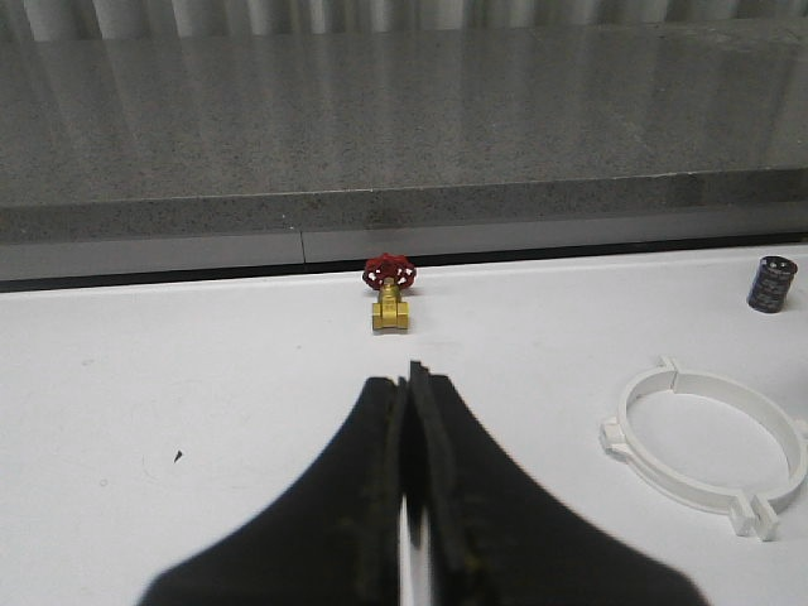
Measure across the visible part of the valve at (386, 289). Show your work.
Real span ≈ 7.3 cm
Endpoints: (381, 328), (392, 255)
Apparent span = √((392 − 381)² + (328 − 255)²) = 74 px
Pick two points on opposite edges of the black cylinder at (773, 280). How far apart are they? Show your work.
Real span ≈ 5.1 cm
Endpoints: (763, 310), (781, 258)
Apparent span = √((781 − 763)² + (310 − 258)²) = 55 px
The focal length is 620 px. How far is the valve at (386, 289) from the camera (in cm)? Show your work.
Distance from the camera = focal length × real span ÷ apparent span = 620 × 7.3 ÷ 74 = 61.2 cm
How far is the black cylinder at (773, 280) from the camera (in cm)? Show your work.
Distance from the camera = focal length × real span ÷ apparent span = 620 × 5.1 ÷ 55 = 57.5 cm
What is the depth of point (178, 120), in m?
0.752
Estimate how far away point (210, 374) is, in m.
0.525
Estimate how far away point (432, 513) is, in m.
0.079
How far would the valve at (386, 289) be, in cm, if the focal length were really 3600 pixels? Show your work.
Distance from the camera = focal length × real span ÷ apparent span = 3600 × 7.3 ÷ 74 = 355.1 cm
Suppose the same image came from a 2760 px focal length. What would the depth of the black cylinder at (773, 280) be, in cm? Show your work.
Distance from the camera = focal length × real span ÷ apparent span = 2760 × 5.1 ÷ 55 = 255.9 cm
